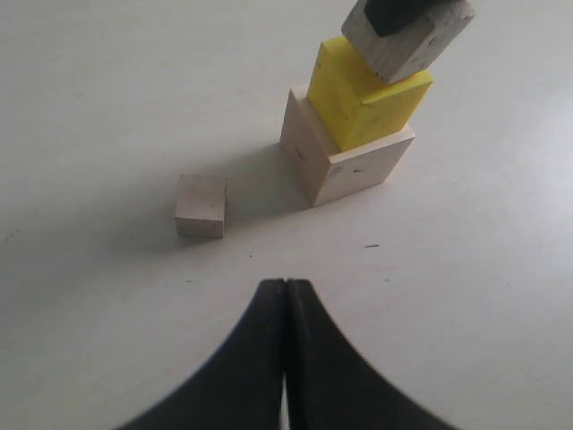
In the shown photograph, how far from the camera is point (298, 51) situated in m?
0.50

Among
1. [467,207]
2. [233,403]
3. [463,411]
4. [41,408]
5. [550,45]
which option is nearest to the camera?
[233,403]

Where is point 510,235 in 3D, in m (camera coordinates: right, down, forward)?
(0.215, 0.038, 0.422)

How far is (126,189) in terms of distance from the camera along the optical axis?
1.295 feet

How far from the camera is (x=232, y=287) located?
0.36 m

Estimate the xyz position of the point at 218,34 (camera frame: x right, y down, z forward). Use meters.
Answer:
(-0.074, -0.180, 0.495)

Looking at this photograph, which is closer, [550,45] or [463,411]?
[463,411]

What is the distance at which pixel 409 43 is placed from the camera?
0.820 ft

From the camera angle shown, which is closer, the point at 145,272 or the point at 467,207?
the point at 145,272

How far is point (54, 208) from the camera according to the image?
14.91 inches

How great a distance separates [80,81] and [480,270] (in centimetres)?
42.4

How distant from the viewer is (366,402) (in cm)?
6.5

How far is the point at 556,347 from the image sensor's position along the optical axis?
0.38 metres

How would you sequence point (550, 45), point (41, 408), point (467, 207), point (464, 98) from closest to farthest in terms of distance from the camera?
point (41, 408) < point (467, 207) < point (464, 98) < point (550, 45)

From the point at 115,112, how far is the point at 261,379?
40.9 centimetres

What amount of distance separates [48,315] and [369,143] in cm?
28.1

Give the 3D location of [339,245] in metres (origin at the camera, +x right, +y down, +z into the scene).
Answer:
(0.049, 0.045, 0.395)

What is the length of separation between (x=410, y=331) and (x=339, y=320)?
0.06m

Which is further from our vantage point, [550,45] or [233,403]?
[550,45]

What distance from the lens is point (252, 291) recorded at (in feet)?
1.20

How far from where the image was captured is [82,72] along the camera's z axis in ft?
1.47

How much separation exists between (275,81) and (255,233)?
0.18 metres

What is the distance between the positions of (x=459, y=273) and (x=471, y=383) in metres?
0.09
